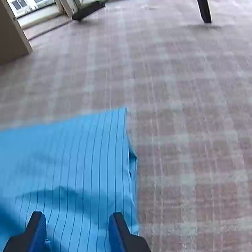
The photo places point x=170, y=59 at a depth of two hundred fifty-eight millimetres.
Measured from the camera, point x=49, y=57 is three hundred twenty-one millimetres away.
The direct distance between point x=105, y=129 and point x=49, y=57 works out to two hundred twenty-one millimetres.
